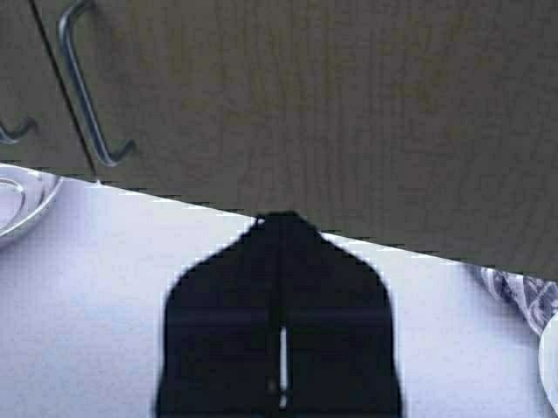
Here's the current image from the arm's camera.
Input: Check which of the spot at pixel (x=36, y=314) and the spot at pixel (x=80, y=171) is farther from the camera.
A) the spot at pixel (x=80, y=171)
B) the spot at pixel (x=36, y=314)
Output: B
Input: Let me know the depth of the spot at pixel (x=114, y=178).
A) 79 centimeters
B) 159 centimeters
C) 321 centimeters
D) 39 centimeters
Output: D
Input: Report the depth value at the spot at pixel (x=401, y=66).
A) 26 centimeters
B) 16 centimeters
C) 43 centimeters
D) 10 centimeters
Output: A
Input: Estimate depth: the spot at pixel (x=289, y=27).
A) 57 centimeters
B) 27 centimeters
Output: B
Input: What is the direct line distance between the spot at pixel (x=289, y=27) and the spot at pixel (x=36, y=314)?
A) 94 centimeters
B) 65 centimeters
Output: B
Input: Using depth, how far is the spot at pixel (x=401, y=66) from the spot at pixel (x=80, y=171)?
A) 14 centimeters
B) 8 centimeters
C) 25 centimeters
Output: C
